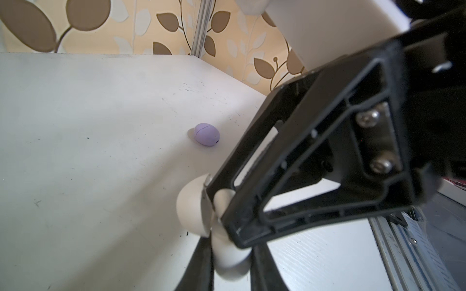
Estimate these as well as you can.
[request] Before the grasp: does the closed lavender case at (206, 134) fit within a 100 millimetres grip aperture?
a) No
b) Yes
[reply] b
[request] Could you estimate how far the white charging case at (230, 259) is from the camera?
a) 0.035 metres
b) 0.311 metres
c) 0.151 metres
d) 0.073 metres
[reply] d
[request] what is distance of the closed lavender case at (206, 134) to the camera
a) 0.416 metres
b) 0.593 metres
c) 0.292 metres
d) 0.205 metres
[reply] c
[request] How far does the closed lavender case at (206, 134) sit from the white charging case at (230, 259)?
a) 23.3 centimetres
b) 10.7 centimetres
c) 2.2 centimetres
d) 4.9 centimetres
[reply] a
